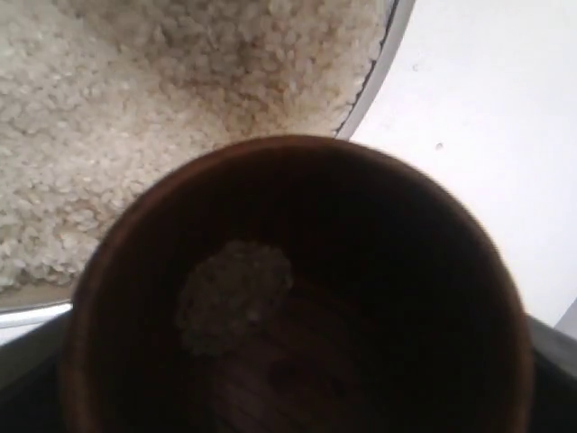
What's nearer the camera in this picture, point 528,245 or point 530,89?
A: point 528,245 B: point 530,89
B
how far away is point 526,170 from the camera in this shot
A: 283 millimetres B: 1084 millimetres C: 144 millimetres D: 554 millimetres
A
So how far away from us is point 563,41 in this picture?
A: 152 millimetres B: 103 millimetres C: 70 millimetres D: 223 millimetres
D
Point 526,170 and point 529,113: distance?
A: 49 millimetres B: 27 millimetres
A
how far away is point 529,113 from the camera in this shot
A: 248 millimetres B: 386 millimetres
A
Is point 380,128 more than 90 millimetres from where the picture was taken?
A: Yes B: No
A
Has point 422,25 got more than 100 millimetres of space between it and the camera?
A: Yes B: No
A
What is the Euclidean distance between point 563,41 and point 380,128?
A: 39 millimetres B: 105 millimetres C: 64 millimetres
B
